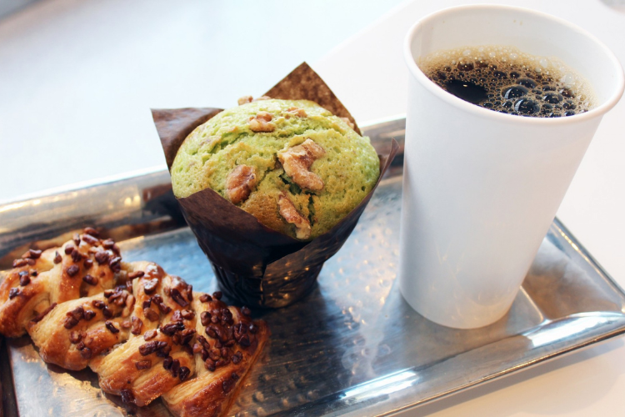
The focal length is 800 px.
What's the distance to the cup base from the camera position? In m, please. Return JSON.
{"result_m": 0.362}
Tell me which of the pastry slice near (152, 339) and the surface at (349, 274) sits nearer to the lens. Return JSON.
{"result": "pastry slice near (152, 339)"}
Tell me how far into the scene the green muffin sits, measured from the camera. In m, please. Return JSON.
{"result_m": 0.325}
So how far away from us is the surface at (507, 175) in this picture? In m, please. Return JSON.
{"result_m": 0.294}
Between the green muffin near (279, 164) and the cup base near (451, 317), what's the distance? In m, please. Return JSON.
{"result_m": 0.108}
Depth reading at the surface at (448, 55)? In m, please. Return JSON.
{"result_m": 0.330}
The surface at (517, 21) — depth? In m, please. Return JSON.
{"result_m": 0.324}
